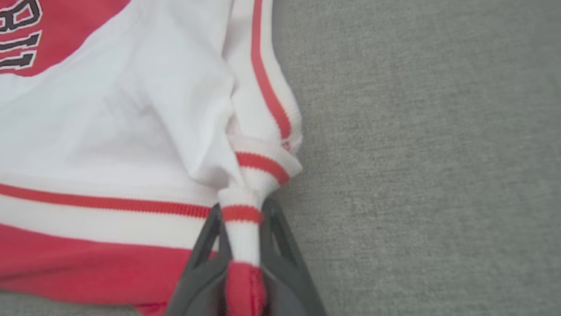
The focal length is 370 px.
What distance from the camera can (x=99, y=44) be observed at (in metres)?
0.15

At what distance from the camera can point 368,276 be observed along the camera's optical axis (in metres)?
0.11

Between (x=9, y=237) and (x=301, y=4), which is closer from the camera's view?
(x=9, y=237)

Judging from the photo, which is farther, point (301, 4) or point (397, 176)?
point (301, 4)

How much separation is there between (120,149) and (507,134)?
0.13m

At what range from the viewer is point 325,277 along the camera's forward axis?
10.7 centimetres

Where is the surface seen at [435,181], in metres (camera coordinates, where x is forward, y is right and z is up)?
(0.120, 0.048, -0.007)

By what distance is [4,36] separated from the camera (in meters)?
0.18

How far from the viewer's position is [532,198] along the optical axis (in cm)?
11.3

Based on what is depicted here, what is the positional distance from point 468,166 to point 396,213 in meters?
0.03

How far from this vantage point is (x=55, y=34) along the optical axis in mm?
178

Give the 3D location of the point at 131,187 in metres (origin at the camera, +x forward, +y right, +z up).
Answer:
(0.119, -0.051, -0.010)

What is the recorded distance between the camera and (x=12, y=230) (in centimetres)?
12.1

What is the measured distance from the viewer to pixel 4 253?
11.9 cm

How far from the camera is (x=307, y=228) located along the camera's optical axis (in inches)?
4.55

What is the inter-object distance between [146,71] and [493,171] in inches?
4.54

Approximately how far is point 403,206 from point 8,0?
238 mm

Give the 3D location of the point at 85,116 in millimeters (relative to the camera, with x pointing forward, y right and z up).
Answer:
(129, -72, 16)

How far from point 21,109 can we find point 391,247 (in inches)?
5.95

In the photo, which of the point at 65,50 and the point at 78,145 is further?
the point at 65,50
